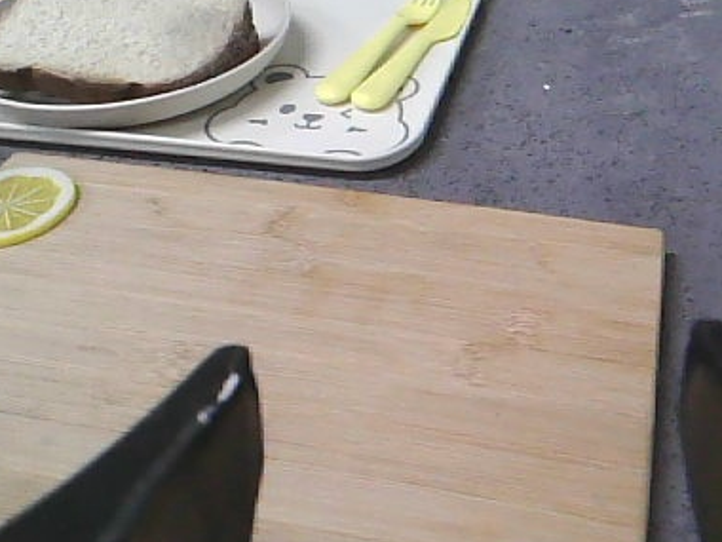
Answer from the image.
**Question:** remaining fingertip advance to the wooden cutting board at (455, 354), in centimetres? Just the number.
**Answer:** 20.9

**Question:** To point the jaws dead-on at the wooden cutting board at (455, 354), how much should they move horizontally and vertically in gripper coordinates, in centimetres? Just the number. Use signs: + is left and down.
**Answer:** (+0.6, +12.8)

